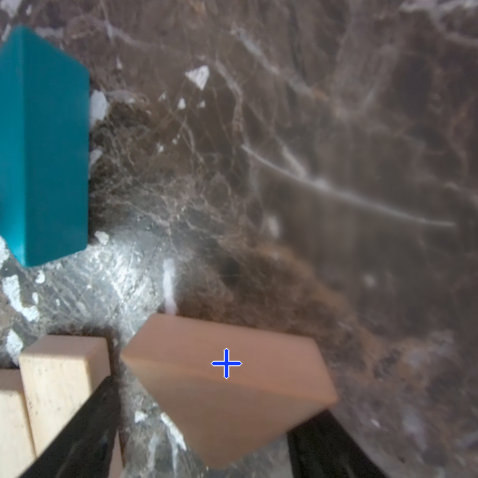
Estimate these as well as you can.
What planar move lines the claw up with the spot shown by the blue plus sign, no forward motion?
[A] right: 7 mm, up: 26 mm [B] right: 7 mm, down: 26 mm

[A]

